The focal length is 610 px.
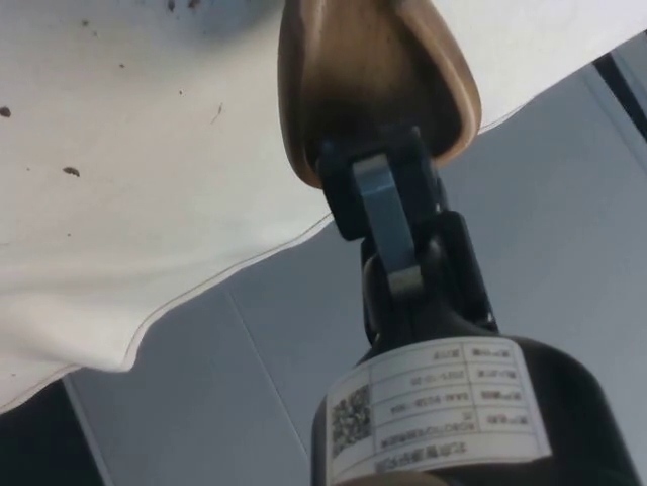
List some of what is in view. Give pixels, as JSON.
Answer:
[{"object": "cup", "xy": [373, 76]}]

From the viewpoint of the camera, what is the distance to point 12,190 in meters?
0.293

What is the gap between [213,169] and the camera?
0.374 meters

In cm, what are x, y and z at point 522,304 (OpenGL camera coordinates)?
(33.3, -8.5, -104.6)

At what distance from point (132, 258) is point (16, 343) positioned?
0.127 meters

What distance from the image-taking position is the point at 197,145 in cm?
33.8

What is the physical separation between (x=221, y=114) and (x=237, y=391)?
0.875m

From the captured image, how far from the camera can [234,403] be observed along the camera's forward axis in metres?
1.129

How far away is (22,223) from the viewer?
0.325m

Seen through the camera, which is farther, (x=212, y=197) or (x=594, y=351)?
(x=594, y=351)

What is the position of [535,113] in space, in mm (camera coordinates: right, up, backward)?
(353, 236, -1042)

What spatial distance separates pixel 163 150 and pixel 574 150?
879 mm

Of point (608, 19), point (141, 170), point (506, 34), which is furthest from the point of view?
point (608, 19)

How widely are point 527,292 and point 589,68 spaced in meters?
0.384

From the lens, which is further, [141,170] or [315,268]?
[315,268]

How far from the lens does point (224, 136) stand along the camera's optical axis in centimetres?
34.3

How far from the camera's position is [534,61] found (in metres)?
0.466

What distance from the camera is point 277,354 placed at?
1.117m
